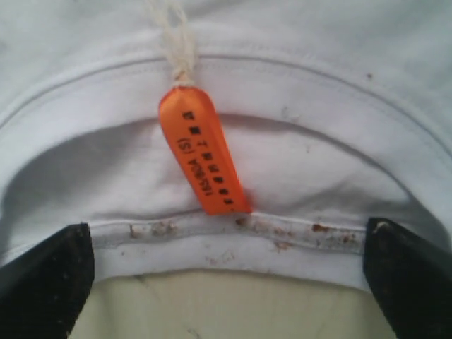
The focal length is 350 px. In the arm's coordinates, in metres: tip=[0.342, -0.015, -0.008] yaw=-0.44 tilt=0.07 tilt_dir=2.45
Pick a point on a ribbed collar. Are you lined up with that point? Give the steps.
Ribbed collar: at (233, 247)
Where the gripper would land: (230, 233)
Error right in the picture ≈ 0.001 m
Error up in the picture ≈ -0.007 m
Picture right, in the arm's axes = (cos(yaw), sin(yaw)) = (cos(-0.44), sin(-0.44)) = (0.905, -0.426)
Picture up, in the arm's axes = (-sin(yaw), cos(yaw)) = (0.426, 0.905)
Move = error right × picture right + error up × picture up = 0.001 × (0.905, -0.426) + (-0.007) × (0.426, 0.905) = (-0.002, -0.007) m
Target = tip + move = (0.342, -0.015) + (-0.002, -0.007) = (0.340, -0.022) m
Length of the move = √((-0.002)² + (-0.007)²) = 0.007 m
Lined up (within 0.02 m)? 0.007 < 0.02, so yes
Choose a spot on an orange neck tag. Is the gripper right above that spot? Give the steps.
Orange neck tag: at (203, 151)
Where the gripper would land: (230, 233)
Error right in the picture ≈ -0.007 m
Error up in the picture ≈ 0.036 m
Picture right, in the arm's axes = (cos(yaw), sin(yaw)) = (cos(-0.44), sin(-0.44)) = (0.905, -0.426)
Picture up, in the arm's axes = (-sin(yaw), cos(yaw)) = (0.426, 0.905)
Move = error right × picture right + error up × picture up = -0.007 × (0.905, -0.426) + 0.036 × (0.426, 0.905) = (0.009, 0.036) m
Target = tip + move = (0.342, -0.015) + (0.009, 0.036) = (0.351, 0.021) m
Length of the move = √(0.009² + 0.036²) = 0.037 m
Lined up (within 0.02 m)? 0.037 ≥ 0.02, so no
